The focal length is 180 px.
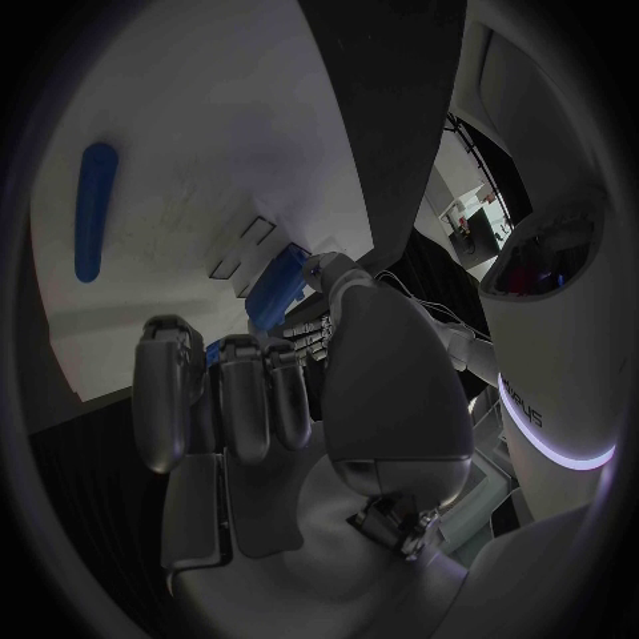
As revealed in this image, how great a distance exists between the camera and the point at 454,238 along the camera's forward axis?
1.231 metres

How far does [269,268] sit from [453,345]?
0.595 metres

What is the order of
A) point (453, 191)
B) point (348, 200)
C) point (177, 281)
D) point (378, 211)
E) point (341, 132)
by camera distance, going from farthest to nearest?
point (453, 191) > point (378, 211) > point (348, 200) > point (177, 281) > point (341, 132)

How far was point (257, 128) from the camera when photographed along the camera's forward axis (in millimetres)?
62

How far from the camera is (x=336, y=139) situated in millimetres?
87

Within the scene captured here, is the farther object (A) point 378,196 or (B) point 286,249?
(A) point 378,196

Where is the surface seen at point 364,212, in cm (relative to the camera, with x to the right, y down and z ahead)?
(5.6, -9.8, 18.8)

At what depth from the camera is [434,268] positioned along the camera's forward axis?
47.71 inches

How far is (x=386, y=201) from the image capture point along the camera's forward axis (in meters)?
0.193

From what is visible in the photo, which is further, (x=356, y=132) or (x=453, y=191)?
(x=453, y=191)

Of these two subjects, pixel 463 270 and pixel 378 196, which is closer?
pixel 378 196

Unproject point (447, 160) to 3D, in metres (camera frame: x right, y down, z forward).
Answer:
(1.083, -1.033, 0.998)

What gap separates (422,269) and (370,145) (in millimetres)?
1426

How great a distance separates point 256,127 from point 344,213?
124 millimetres

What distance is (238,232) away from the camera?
0.327 ft

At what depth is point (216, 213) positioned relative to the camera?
0.089 meters

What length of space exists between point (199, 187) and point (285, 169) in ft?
0.162

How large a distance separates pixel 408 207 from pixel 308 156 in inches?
8.76

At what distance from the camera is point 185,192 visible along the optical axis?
0.066 m

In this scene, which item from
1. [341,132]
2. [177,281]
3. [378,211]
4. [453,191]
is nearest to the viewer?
[341,132]

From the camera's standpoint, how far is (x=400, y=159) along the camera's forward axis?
13.0 cm

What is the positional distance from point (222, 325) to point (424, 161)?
1.012 ft

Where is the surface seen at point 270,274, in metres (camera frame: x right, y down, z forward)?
(-0.033, -0.027, 0.132)
